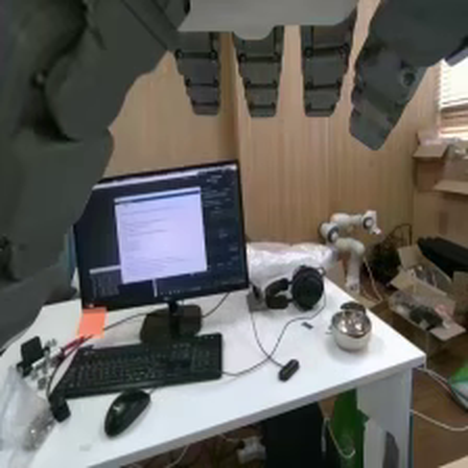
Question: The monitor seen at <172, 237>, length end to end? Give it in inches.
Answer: 20.7

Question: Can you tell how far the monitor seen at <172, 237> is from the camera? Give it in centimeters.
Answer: 92.8

